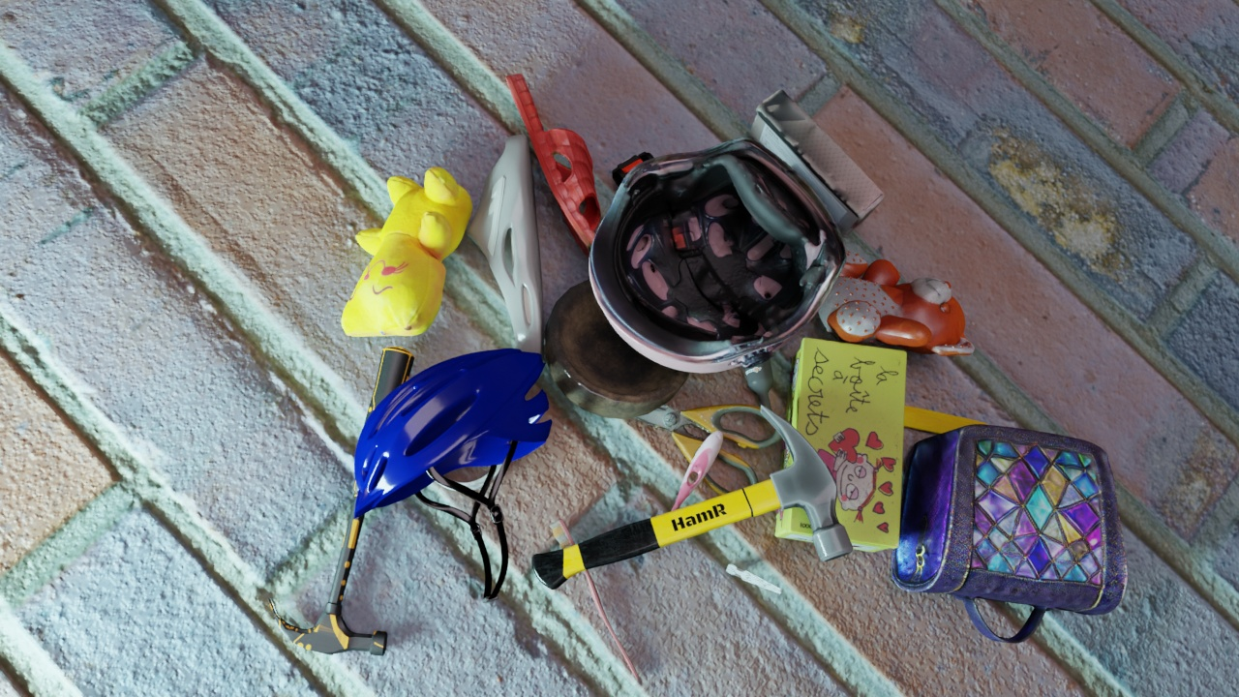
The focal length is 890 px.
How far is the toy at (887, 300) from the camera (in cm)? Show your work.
Edges: (819, 316), (974, 349)
Real size ≈ 18.4 cm
Size in the image = √((974 − 819)² + (349 − 316)²) = 158 px
Depth = focal length × real size / size in the image = 890 × 18.4 / 158 = 103.6 cm
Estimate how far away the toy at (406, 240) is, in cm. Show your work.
Edges: (434, 166), (375, 336)
Real size ≈ 19.7 cm
Size in the image = √((434 − 375)² + (336 − 166)²) = 180 px
Depth = focal length × real size / size in the image = 890 × 19.7 / 180 = 97.4 cm
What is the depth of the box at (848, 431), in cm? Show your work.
Edges: (878, 347), (856, 550)
Real size ≈ 22.6 cm
Size in the image = √((878 − 856)² + (550 − 347)²) = 204 px
Depth = focal length × real size / size in the image = 890 × 22.6 / 204 = 98.6 cm
